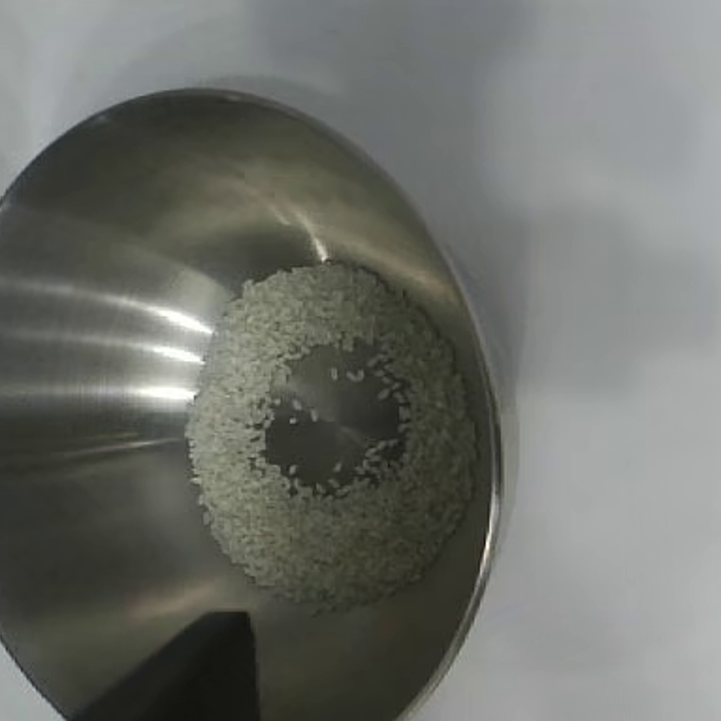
- How wide should I open the fingers to get around the rice?
- 0.111 meters.
- How far off is the rice from whoever took this picture?
- 0.371 meters.
